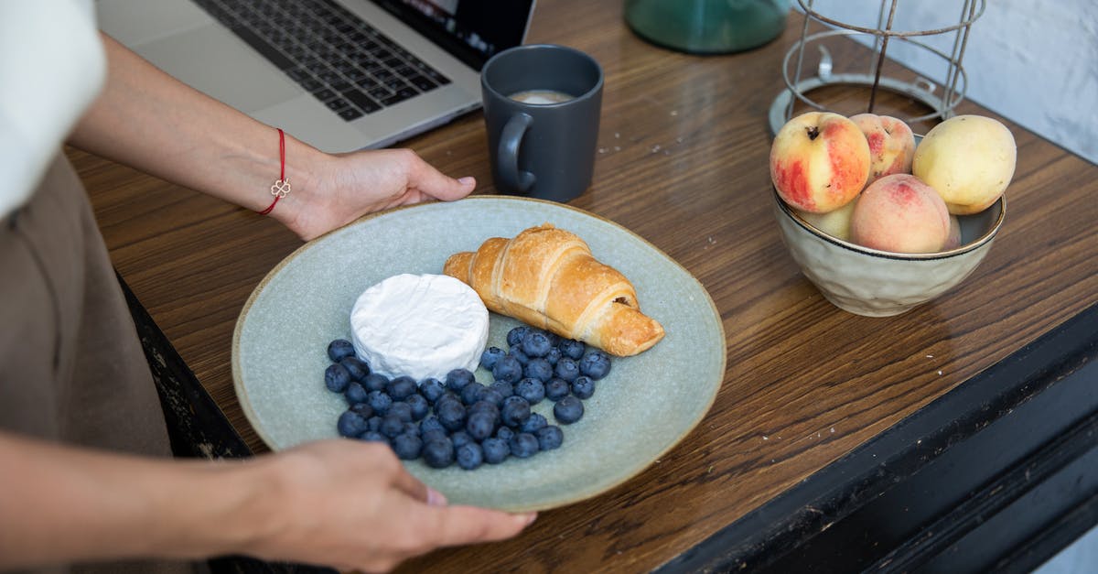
depth of the croissant at pixel [556, 289]
81.2cm

For this image, is the camera closer to the gray ceramic mug at pixel [543, 120] or not, when compared with the pile of blueberries at pixel [468, 400]? Yes or no?
no

Please report the distance between the lens and the spot at pixel [256, 73].
114.1cm

Estimate the distance between the camera and the ceramic bowl at pixel [884, 267].
81.1cm

What's the depth of the bowl of peaches at pixel [888, 205] in this frame?
80.3cm

The spot at pixel [311, 413] is how far from the camera?
76.6cm

Give the depth of the spot at pixel [713, 453] relative to the camera.
78.8cm

